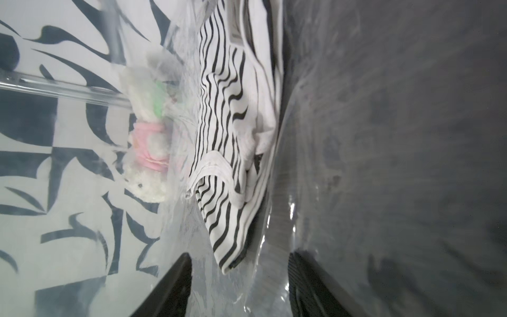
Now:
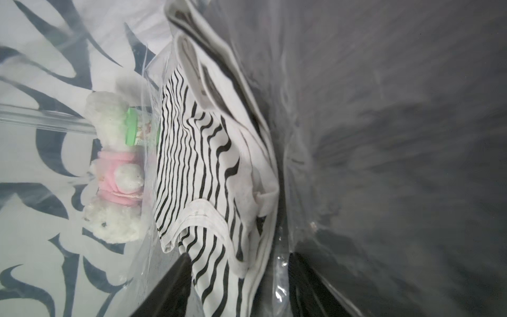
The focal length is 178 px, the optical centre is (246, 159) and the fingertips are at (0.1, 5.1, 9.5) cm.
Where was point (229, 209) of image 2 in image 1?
[234, 155]
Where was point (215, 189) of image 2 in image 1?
[224, 139]
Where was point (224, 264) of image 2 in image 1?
[227, 202]
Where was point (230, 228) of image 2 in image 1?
[233, 170]
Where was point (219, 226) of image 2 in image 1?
[225, 171]
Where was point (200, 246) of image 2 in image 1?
[211, 192]
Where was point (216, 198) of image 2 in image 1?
[224, 148]
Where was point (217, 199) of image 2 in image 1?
[225, 148]
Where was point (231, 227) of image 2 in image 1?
[234, 168]
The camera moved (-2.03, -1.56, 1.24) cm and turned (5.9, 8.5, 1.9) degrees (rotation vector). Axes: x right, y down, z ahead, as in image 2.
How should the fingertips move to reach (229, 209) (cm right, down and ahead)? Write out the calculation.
Match in image 1: (234, 155)
Lens distortion: small, but non-square pixels can throw off triangulation
Depth ≈ 11.7 cm
Right of the camera ≈ -1.2 cm
Down from the camera ≈ 3.1 cm
Offset = (right, down, depth) - fingertips = (-1.2, 3.1, 11.7) - (0.1, 5.1, 9.5) = (-1.3, -2.0, 2.2) cm
Between the fingers? no
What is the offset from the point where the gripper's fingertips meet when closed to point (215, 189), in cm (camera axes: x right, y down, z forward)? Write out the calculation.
Match in image 1: (224, 139)
Lens distortion: small, but non-square pixels can throw off triangulation
Depth ≈ 13.7 cm
Right of the camera ≈ -2.4 cm
Down from the camera ≈ 2.1 cm
Offset = (right, down, depth) - fingertips = (-2.4, 2.1, 13.7) - (0.1, 5.1, 9.5) = (-2.5, -3.0, 4.2) cm
Between the fingers? no
